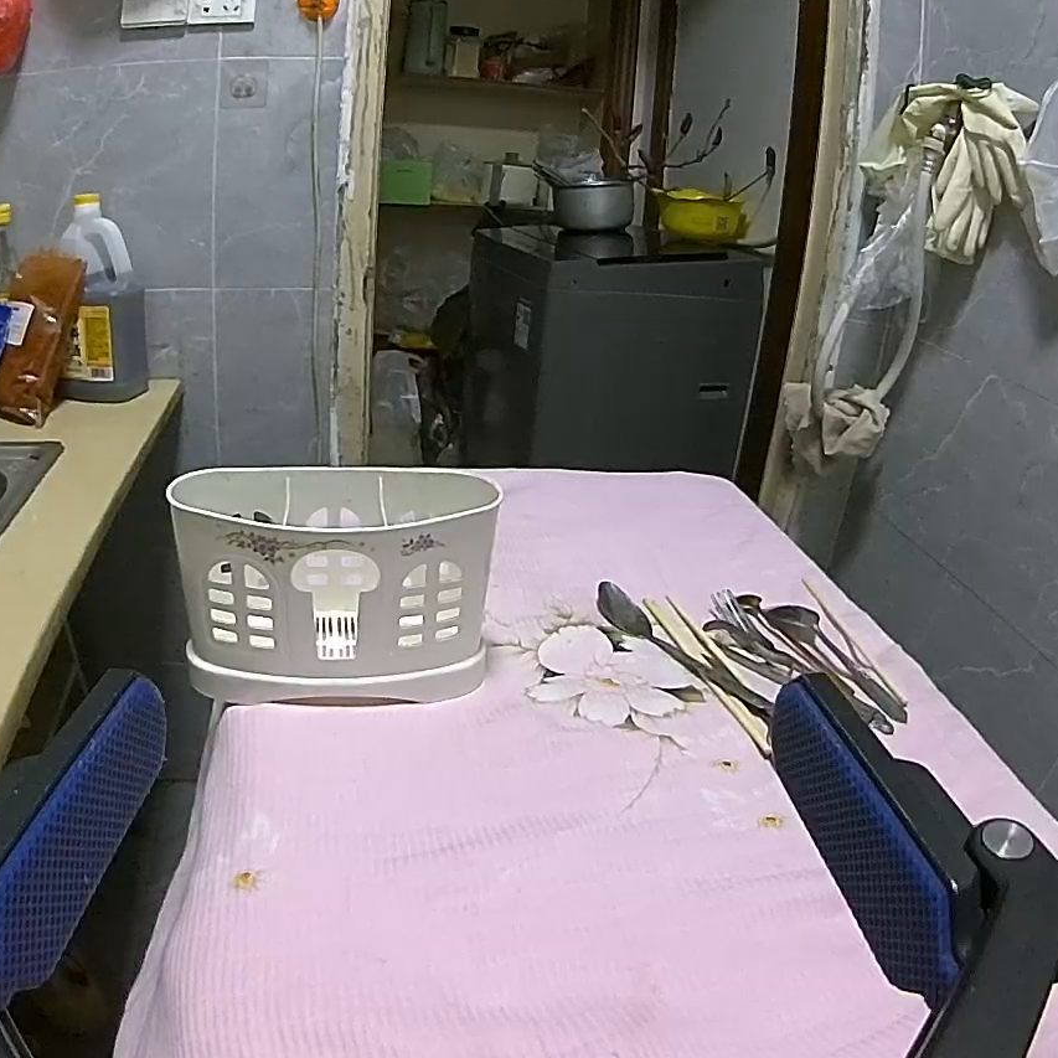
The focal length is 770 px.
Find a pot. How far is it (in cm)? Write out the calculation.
Location: (588, 206)
Opposite edges: (552, 204), (634, 204)
Apparent size = 634 - 552 = 82 px
Real size ≈ 18.7 cm
Distance from the camera = focal length * real size / apparent size = 770 * 18.7 / 82 = 175.6 cm
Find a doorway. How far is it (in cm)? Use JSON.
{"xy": [664, 72], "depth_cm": 191.4}
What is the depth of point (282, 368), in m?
0.98
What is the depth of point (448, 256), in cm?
221.9
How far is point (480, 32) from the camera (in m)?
2.03
